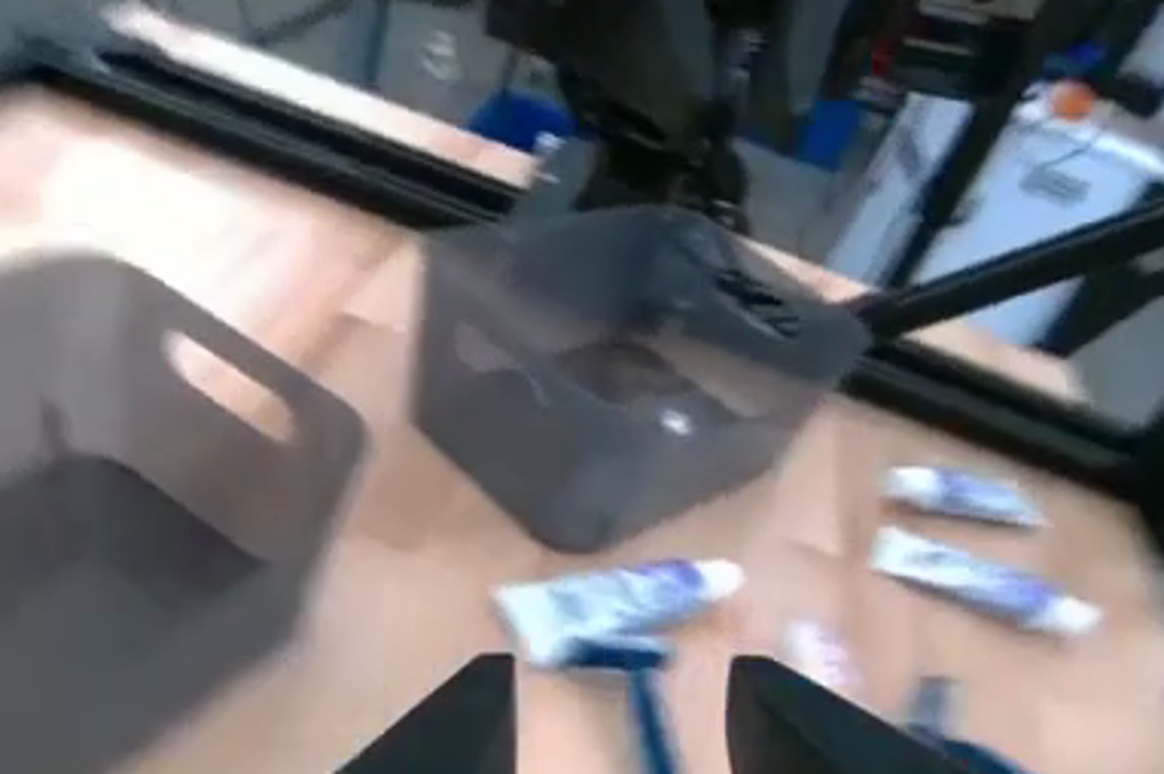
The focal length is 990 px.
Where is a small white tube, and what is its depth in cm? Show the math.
Location: (1000, 589)
Endpoints: (875, 542), (1091, 625)
Apparent size = √((1091 − 875)² + (625 − 542)²) = 231 px
Real size ≈ 11.2 cm
Distance from the camera = focal length × real size ÷ apparent size = 990 × 11.2 ÷ 231 = 48.0 cm
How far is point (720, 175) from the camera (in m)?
0.570
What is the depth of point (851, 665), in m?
0.422
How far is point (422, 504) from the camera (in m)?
0.417
